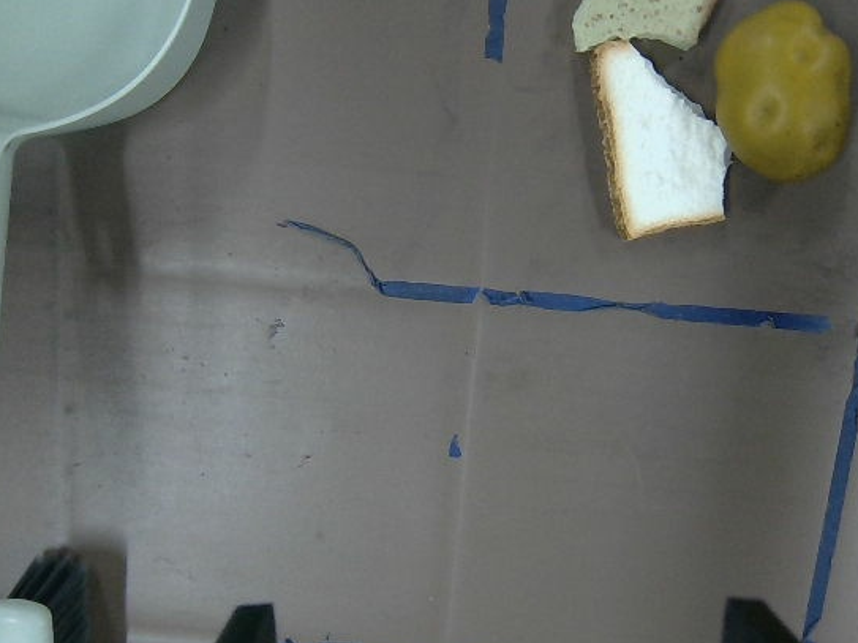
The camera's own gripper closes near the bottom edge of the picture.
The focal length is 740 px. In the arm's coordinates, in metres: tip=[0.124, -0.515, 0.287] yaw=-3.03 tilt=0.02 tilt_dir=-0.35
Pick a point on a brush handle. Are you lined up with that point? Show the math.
Brush handle: at (19, 626)
Where the gripper would land: (471, 398)
Gap right in the image ≈ -0.262 m
Gap up in the image ≈ -0.120 m
Image right, in the arm's axes = (cos(yaw), sin(yaw)) = (cos(-3.03), sin(-3.03)) = (-0.994, -0.111)
Image up, in the arm's axes = (-sin(yaw), cos(yaw)) = (0.111, -0.994)
Move = gap right × image right + gap up × image up = -0.262 × (-0.994, -0.111) + (-0.120) × (0.111, -0.994) = (0.247, 0.148) m
Target = tip + move = (0.124, -0.515) + (0.247, 0.148) = (0.371, -0.367) m
Length of the move = √(0.247² + 0.148²) = 0.288 m
Lined up (within 0.02 m)? 0.288 ≥ 0.02, so no
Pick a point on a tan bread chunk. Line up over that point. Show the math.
Tan bread chunk: at (662, 7)
Where the gripper would land: (471, 398)
Gap right in the image ≈ 0.108 m
Gap up in the image ≈ 0.219 m
Image right, in the arm's axes = (cos(yaw), sin(yaw)) = (cos(-3.03), sin(-3.03)) = (-0.994, -0.111)
Image up, in the arm's axes = (-sin(yaw), cos(yaw)) = (0.111, -0.994)
Move = gap right × image right + gap up × image up = 0.108 × (-0.994, -0.111) + 0.219 × (0.111, -0.994) = (-0.083, -0.230) m
Target = tip + move = (0.124, -0.515) + (-0.083, -0.230) = (0.041, -0.745) m
Length of the move = √((-0.083)² + (-0.230)²) = 0.245 m
Lined up before moving (within 0.02 m)? 0.245 ≥ 0.02, so no
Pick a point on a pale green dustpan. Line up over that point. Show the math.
Pale green dustpan: at (40, 54)
Where the gripper would land: (471, 398)
Gap right in the image ≈ -0.245 m
Gap up in the image ≈ 0.208 m
Image right, in the arm's axes = (cos(yaw), sin(yaw)) = (cos(-3.03), sin(-3.03)) = (-0.994, -0.111)
Image up, in the arm's axes = (-sin(yaw), cos(yaw)) = (0.111, -0.994)
Move = gap right × image right + gap up × image up = -0.245 × (-0.994, -0.111) + 0.208 × (0.111, -0.994) = (0.267, -0.180) m
Target = tip + move = (0.124, -0.515) + (0.267, -0.180) = (0.391, -0.695) m
Length of the move = √(0.267² + (-0.180)²) = 0.322 m
Lined up before moving (within 0.02 m)? 0.322 ≥ 0.02, so no
